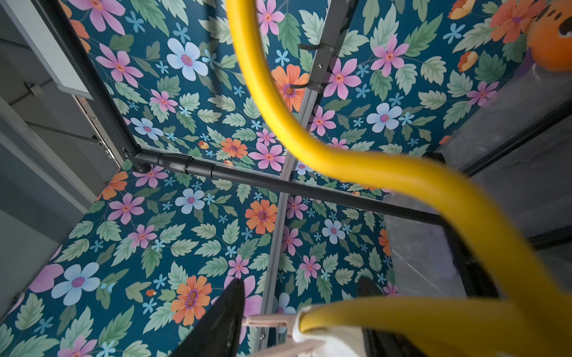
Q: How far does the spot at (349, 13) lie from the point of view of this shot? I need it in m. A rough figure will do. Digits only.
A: 0.36
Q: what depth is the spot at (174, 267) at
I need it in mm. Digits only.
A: 546
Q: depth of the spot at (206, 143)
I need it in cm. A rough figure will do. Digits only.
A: 65
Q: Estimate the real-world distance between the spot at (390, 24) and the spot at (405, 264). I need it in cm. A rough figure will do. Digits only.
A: 57
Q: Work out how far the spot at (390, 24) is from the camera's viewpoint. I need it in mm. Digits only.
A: 363
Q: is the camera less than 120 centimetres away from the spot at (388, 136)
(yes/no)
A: Yes.
